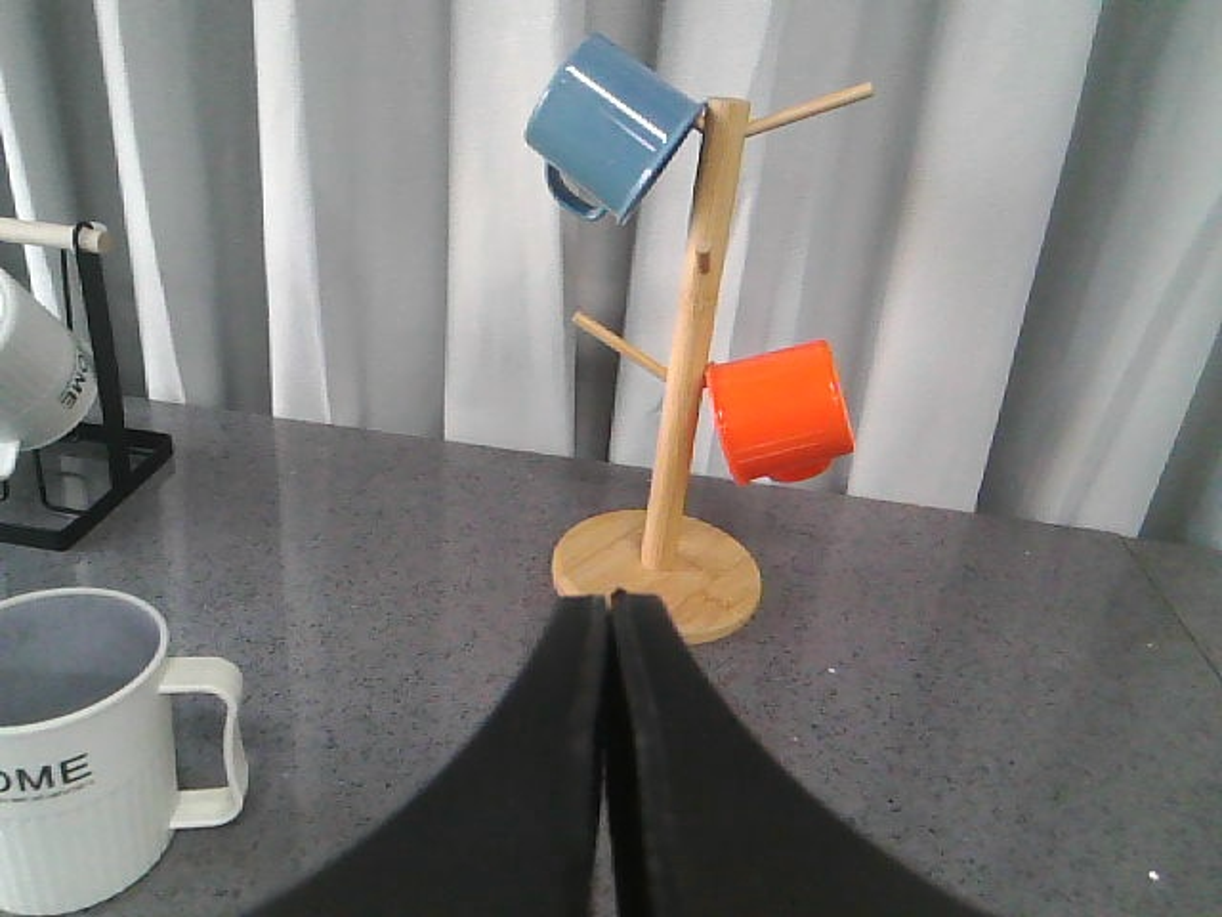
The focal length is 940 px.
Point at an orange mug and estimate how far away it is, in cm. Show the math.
Location: (778, 402)
Edge pixels: (766, 355), (797, 481)
Size in pixels = √((797 − 766)² + (481 − 355)²) = 130 px
True size ≈ 7.3 cm
Distance = focal length × true size / size in pixels = 940 × 7.3 / 130 = 52.8 cm
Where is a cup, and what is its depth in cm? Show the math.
Location: (608, 125)
Edge pixels: (543, 93), (658, 172)
Size in pixels = √((658 − 543)² + (172 − 93)²) = 140 px
True size ≈ 6.8 cm
Distance = focal length × true size / size in pixels = 940 × 6.8 / 140 = 45.7 cm
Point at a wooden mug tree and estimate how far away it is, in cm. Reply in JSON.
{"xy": [655, 549], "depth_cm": 57.4}
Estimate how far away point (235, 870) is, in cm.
38.3
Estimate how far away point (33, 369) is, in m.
0.514
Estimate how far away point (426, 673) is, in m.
0.494
